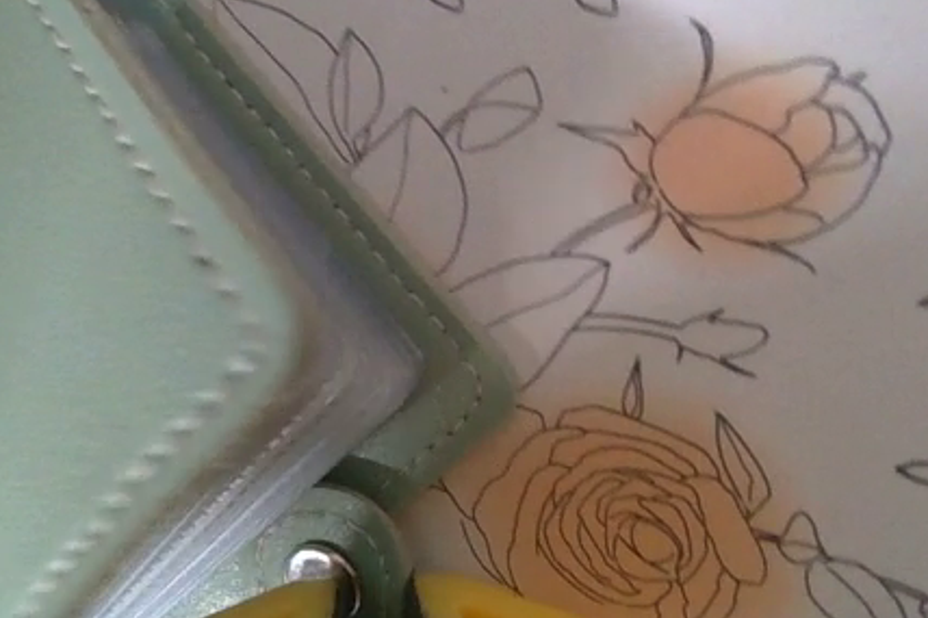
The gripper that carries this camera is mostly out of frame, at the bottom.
| Fingers up or down in cam image for the card holder located at 29,293 | Up. |
| the card holder located at 29,293 horizontal side vs hand | Left. |
